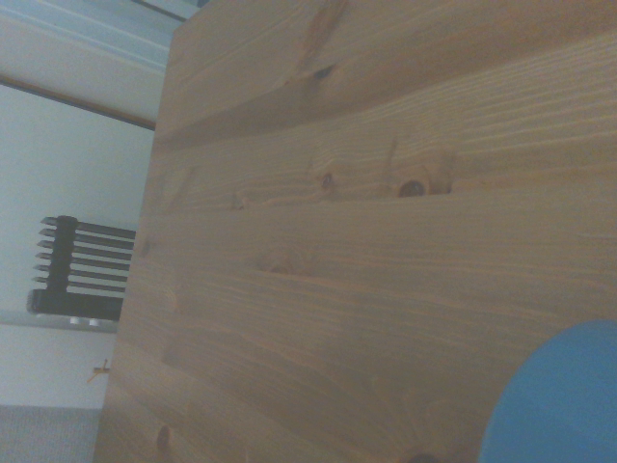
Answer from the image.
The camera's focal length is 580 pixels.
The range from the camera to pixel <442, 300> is 0.264 metres.
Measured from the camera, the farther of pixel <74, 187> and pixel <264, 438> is pixel <74, 187>.
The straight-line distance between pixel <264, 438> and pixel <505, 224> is 0.210 metres.
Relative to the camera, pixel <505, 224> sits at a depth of 0.244 metres.
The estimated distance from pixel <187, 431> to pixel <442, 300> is 0.280 metres.
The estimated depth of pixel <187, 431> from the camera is 0.462 metres.
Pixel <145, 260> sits 0.632 metres from the camera.
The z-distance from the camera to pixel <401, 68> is 0.322 metres.
